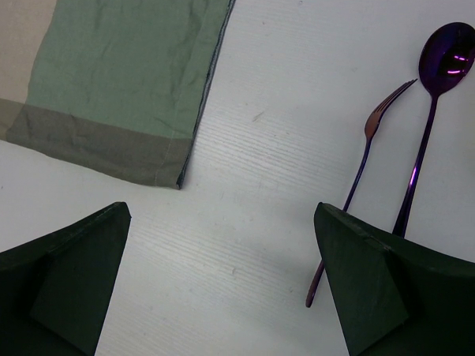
**Measuring distance in pixels from the image's bottom edge, which of the purple fork located at (363, 159) or the purple spoon located at (435, 95) is closer?**
the purple fork

**If the purple fork located at (363, 159) slides left in the image, does the sideways gap between it and the purple spoon located at (435, 95) get smaller?**
no

**If the gripper sweeps from the far right of the camera view to the far left, does it pass the purple fork located at (363, 159) before or after passing its current position?**
before

**Sweeping your gaze up the frame from its lower edge, which would you notice first, the purple spoon located at (435, 95) or the purple fork located at (363, 159)?**
the purple fork

**Does the purple spoon located at (435, 95) fall inside the left half of the frame?**
no

